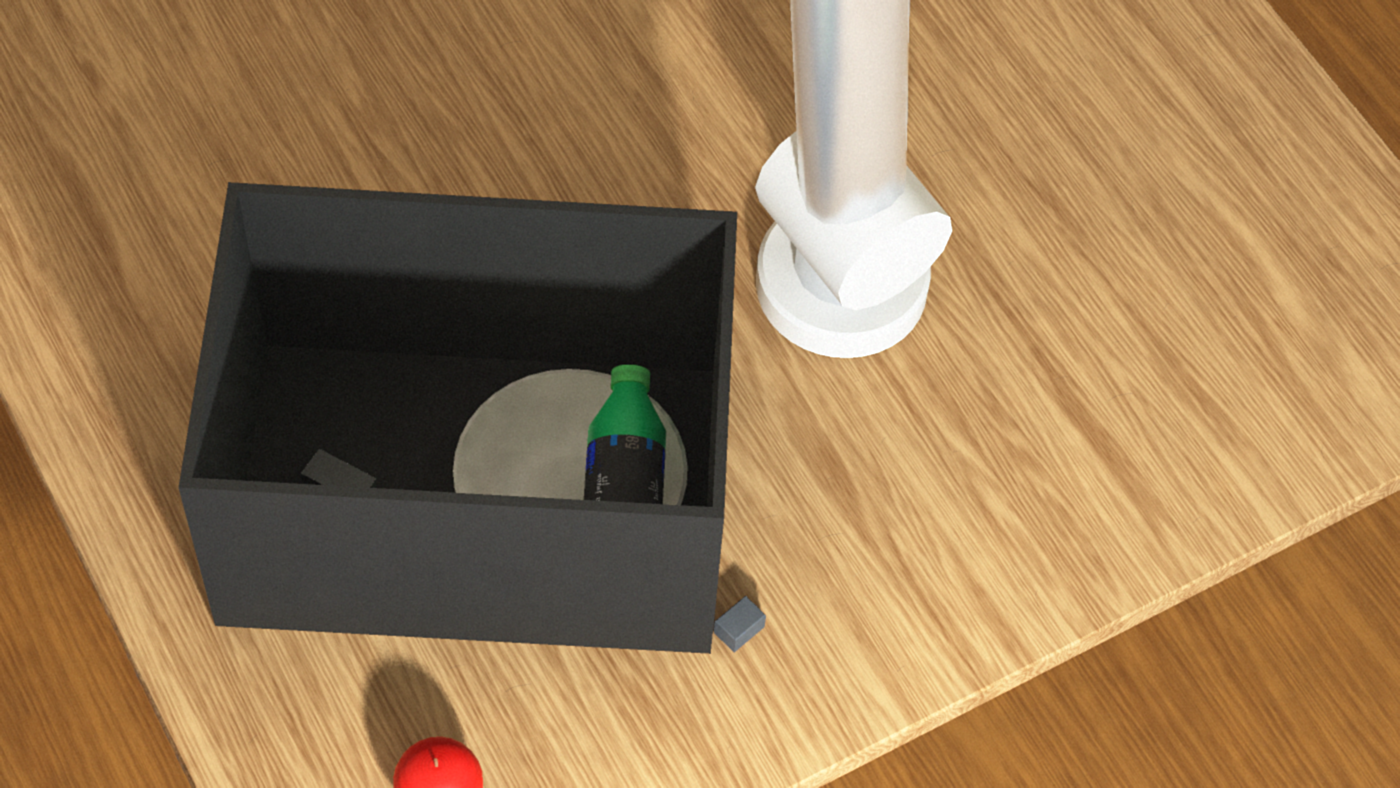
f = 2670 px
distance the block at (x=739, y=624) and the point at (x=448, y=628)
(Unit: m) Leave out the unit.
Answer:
0.22
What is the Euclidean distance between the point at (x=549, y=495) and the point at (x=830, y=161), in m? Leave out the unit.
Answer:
0.35
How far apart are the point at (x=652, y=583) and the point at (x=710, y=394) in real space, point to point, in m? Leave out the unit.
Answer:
0.26
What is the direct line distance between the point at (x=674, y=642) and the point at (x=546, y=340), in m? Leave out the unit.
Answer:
0.28
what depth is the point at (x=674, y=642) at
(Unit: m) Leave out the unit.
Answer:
2.04
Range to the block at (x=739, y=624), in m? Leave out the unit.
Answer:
2.04
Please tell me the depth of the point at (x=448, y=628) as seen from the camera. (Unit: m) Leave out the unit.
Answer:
2.03
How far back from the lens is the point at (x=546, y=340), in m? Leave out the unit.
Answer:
2.15
